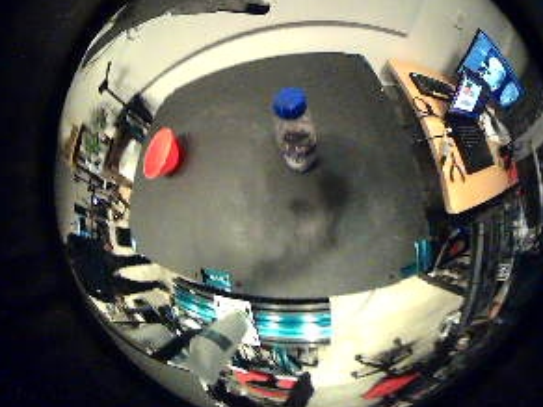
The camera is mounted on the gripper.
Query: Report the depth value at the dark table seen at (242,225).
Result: 0.355 metres
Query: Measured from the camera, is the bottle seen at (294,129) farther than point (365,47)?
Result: No
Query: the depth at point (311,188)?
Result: 0.319 metres
